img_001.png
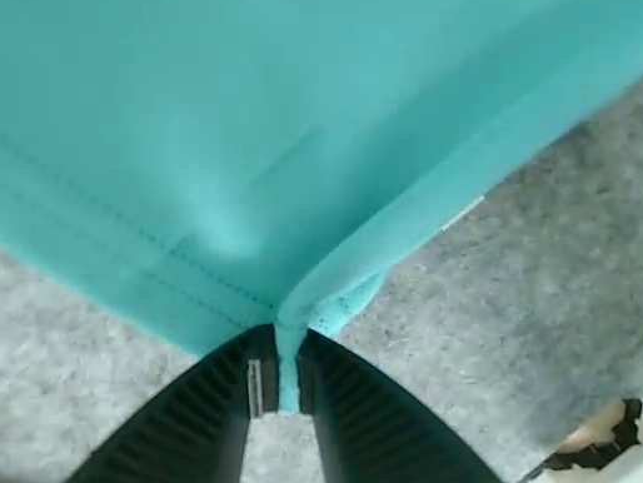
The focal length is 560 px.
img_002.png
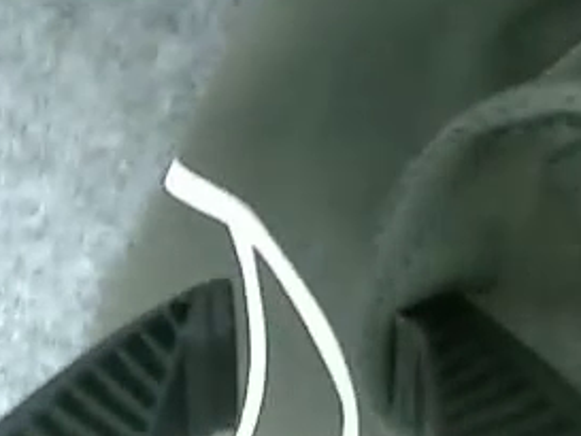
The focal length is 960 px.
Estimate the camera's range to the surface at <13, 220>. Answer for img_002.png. 19.3 cm
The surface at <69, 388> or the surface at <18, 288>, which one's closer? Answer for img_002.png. The surface at <69, 388>
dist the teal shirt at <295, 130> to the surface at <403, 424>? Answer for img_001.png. 6.1 cm
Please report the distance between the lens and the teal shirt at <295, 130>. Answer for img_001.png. 11.6 cm
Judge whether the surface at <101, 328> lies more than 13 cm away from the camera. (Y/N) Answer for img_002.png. Y
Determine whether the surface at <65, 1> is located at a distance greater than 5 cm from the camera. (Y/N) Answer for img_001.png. Y
